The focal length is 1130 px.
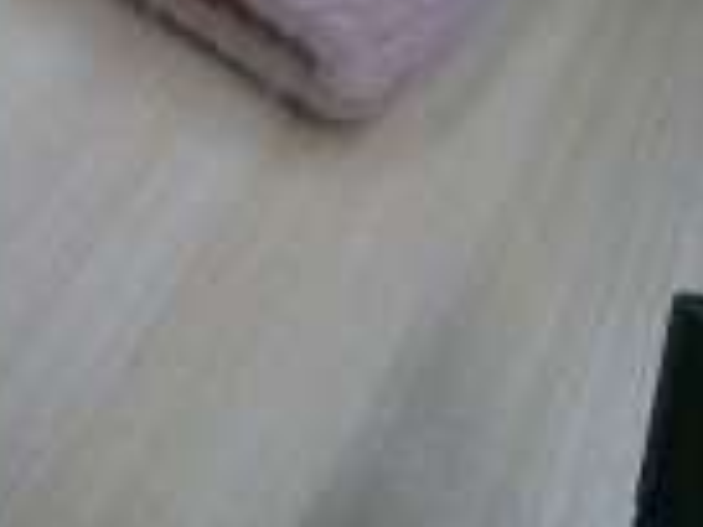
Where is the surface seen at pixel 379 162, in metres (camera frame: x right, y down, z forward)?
(0.003, -0.013, 0.152)

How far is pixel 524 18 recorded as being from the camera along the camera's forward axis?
17.1cm

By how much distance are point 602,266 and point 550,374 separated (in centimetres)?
1.8

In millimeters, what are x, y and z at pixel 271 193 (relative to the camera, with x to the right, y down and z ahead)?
(-11, -9, 145)

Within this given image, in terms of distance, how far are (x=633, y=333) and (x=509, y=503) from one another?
3.0cm

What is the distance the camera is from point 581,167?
6.30 inches

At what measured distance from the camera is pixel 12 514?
0.382 feet

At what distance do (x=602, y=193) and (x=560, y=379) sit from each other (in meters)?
0.03

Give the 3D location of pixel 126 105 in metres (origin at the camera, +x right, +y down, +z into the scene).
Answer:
(-0.030, -0.021, 0.145)

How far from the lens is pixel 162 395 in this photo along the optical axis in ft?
0.42

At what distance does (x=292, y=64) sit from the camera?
0.486 feet

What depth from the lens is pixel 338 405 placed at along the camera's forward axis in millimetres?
133

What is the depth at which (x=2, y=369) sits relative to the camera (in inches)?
4.87

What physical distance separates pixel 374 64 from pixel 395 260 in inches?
0.98

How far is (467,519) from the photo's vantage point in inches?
5.17

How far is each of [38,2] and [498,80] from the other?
0.212 ft

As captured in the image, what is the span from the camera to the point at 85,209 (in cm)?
13.6
